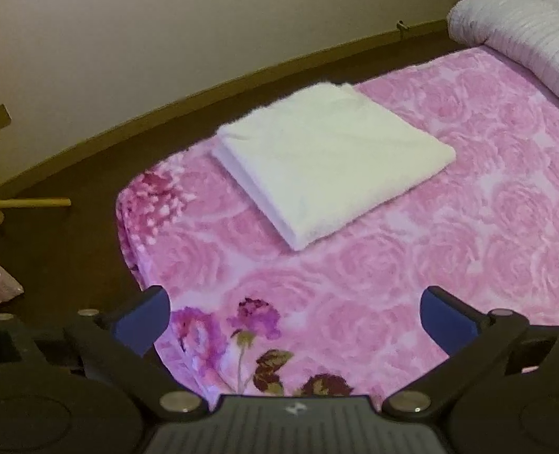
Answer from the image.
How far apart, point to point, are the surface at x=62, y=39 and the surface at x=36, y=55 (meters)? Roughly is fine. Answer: Best guess: 0.10 metres.
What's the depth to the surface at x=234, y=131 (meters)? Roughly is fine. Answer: 0.55 metres.
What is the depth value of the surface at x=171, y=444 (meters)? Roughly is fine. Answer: Looks like 0.05 metres.
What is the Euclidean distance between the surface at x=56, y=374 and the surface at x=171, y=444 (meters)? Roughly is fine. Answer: The distance is about 0.03 metres.
